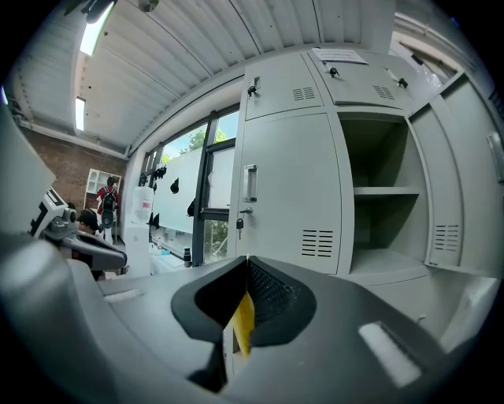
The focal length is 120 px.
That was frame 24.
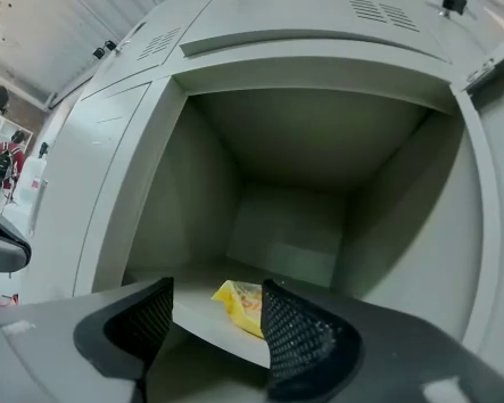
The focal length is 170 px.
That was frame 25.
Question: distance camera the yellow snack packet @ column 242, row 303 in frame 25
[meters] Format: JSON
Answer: {"estimate_m": 0.127}

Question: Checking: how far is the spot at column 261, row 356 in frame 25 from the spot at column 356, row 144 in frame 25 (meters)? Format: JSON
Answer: {"estimate_m": 0.251}

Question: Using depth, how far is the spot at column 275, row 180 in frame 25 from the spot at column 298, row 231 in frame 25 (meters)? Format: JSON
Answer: {"estimate_m": 0.149}

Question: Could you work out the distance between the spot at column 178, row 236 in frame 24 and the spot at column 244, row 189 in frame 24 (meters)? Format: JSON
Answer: {"estimate_m": 1.722}

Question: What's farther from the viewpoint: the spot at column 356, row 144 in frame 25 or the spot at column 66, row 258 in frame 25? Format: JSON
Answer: {"estimate": "spot at column 356, row 144 in frame 25"}

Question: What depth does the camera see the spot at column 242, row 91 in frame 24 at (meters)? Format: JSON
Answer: {"estimate_m": 0.405}

